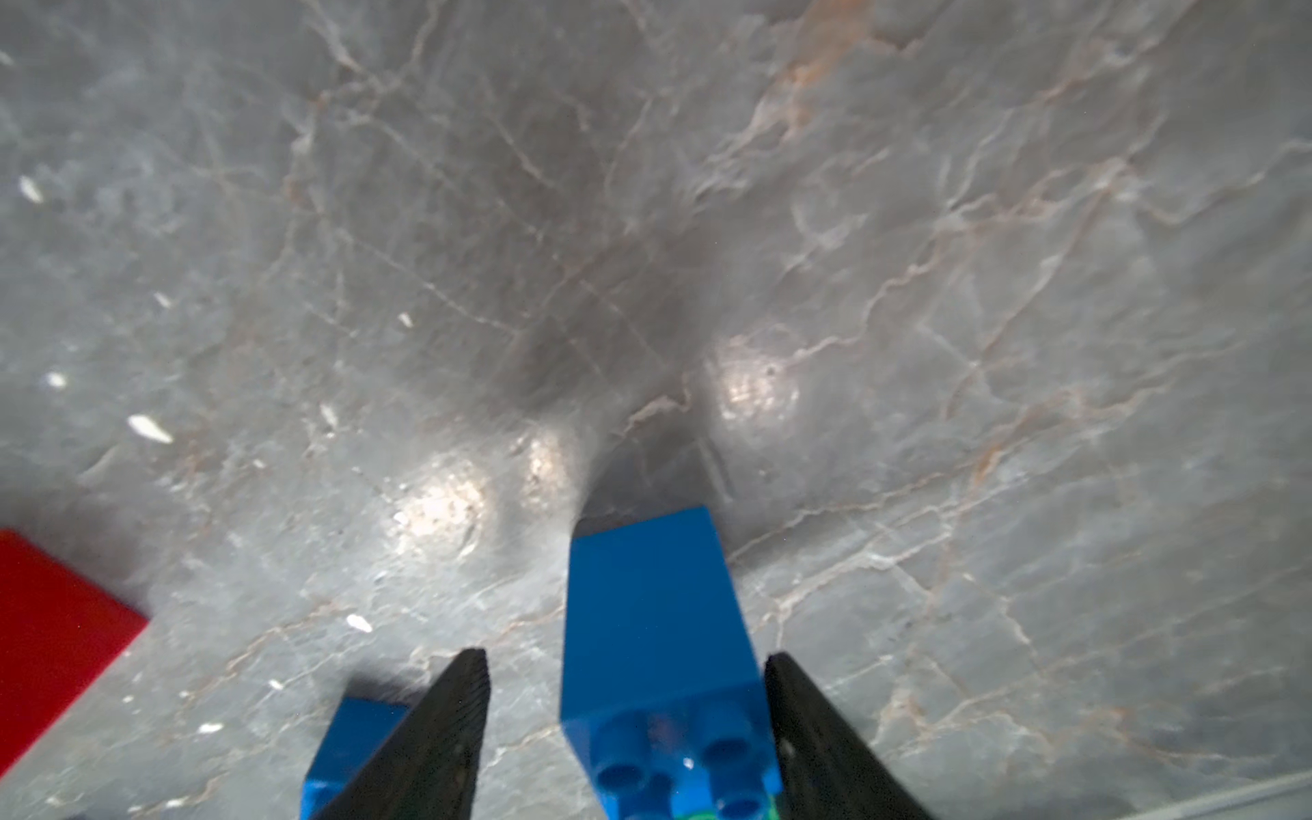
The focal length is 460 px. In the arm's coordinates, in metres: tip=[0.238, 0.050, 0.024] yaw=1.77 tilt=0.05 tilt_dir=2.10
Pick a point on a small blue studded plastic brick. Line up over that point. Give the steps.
Small blue studded plastic brick: at (663, 690)
Spot straight below the gripper: (631, 595)
Offset right in the image ≈ 0.003 m
Offset up in the image ≈ 0.021 m, ignoring height (the point only appears below the landing spot because of the viewpoint)
Image right, in the arm's axes = (cos(yaw), sin(yaw)) = (cos(1.77), sin(1.77)) = (-0.198, 0.980)
Image up, in the arm's axes = (-sin(yaw), cos(yaw)) = (-0.980, -0.198)
Move = offset right · image right + offset up · image up = 0.003 · (-0.198, 0.980) + 0.021 · (-0.980, -0.198) = (-0.021, -0.001) m
Target = tip + move = (0.238, 0.050) + (-0.021, -0.001) = (0.217, 0.049) m
Distance to move = √((-0.021)² + (-0.001)²) = 0.021 m
Lined up already (within 0.02 m)? 0.021 ≥ 0.02, so no
